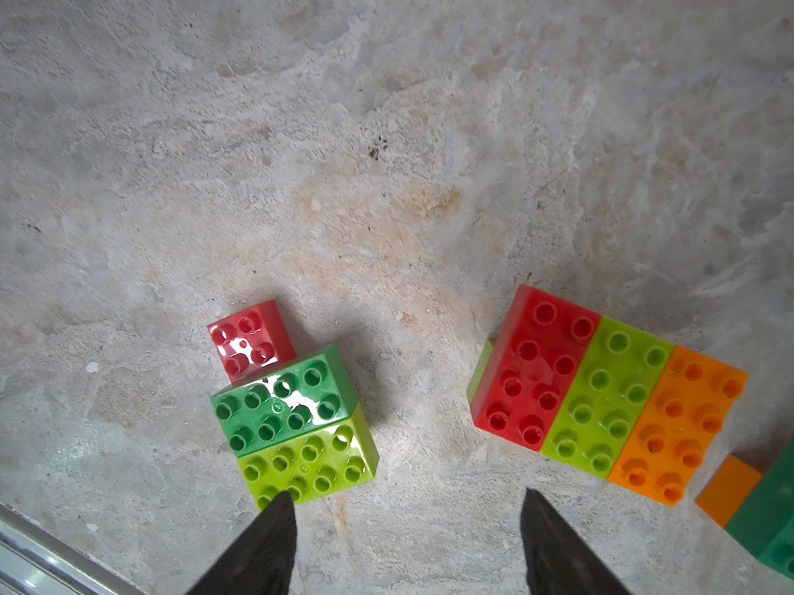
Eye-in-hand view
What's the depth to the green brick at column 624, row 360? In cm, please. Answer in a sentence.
In this image, the depth of the green brick at column 624, row 360 is roughly 14.2 centimeters.

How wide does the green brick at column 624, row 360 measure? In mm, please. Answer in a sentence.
The green brick at column 624, row 360 is roughly 31 millimeters across.

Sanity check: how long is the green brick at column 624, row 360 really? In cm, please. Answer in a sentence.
The longest measurement of the green brick at column 624, row 360 is around 6.3 centimeters.

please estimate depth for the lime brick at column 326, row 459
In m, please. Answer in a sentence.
Relative to the camera, the lime brick at column 326, row 459 sits at a depth of 0.165 meters.

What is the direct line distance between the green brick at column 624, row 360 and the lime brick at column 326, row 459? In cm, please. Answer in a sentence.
Measured point to point, the green brick at column 624, row 360 and the lime brick at column 326, row 459 are 14.2 centimeters apart.

